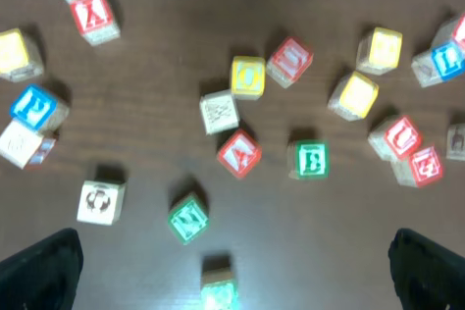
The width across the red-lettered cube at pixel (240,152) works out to 32 millimeters.
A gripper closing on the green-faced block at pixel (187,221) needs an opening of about 33 millimeters.
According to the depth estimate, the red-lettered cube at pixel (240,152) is 286 millimeters from the camera.
